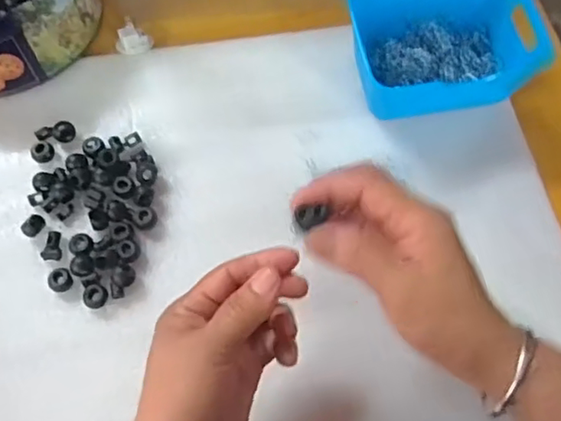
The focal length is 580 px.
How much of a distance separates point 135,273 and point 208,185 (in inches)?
3.61

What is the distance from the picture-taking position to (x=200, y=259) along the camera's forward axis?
44.8 cm

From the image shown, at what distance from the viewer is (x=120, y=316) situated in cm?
42.6

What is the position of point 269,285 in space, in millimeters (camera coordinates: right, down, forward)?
(-6, 40, 313)

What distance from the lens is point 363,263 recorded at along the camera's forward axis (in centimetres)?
30.1

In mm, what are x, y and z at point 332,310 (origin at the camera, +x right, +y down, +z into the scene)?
(38, 73, 424)

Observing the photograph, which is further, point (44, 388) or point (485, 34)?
point (485, 34)

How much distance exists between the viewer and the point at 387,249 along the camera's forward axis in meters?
0.300

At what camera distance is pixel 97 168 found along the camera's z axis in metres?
0.459

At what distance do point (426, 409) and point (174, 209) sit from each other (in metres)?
0.240

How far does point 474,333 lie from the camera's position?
297 mm

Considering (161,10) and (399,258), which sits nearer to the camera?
(399,258)

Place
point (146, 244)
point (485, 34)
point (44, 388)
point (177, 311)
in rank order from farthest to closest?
point (485, 34)
point (146, 244)
point (44, 388)
point (177, 311)

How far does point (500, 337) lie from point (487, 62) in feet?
0.976

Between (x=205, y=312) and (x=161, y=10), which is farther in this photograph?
(x=161, y=10)

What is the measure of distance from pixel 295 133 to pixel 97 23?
20.7 centimetres

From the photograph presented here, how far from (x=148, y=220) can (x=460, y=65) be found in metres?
0.297

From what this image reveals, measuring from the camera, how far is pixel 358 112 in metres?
0.505

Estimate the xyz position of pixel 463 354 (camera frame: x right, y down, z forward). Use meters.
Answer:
(0.094, 0.074, 0.299)

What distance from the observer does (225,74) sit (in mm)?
502

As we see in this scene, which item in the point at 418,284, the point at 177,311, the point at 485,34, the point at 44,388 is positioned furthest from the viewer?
the point at 485,34

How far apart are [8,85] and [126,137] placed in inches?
4.43

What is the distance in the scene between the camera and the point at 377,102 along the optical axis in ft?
1.634
